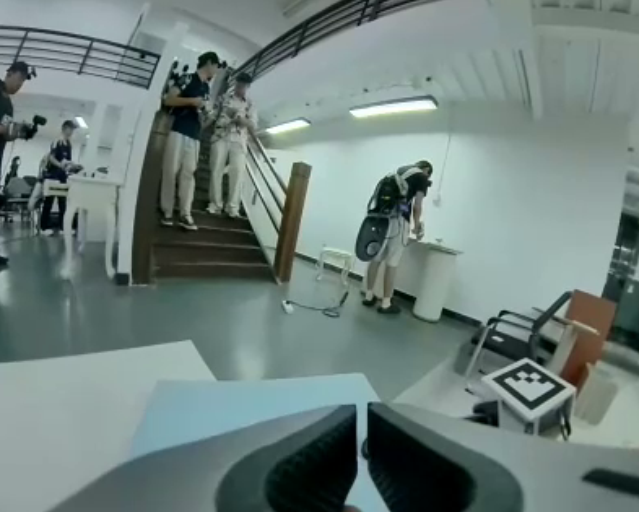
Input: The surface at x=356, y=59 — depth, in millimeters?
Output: 2210 millimeters
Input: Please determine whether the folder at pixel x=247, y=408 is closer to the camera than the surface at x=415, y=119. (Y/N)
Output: Y
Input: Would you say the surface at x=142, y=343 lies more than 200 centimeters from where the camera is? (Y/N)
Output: N
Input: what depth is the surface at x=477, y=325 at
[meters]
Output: 2.204 meters
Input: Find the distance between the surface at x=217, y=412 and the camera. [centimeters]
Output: 21.9 centimeters
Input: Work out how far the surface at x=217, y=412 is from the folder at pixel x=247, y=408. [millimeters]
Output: 32 millimeters
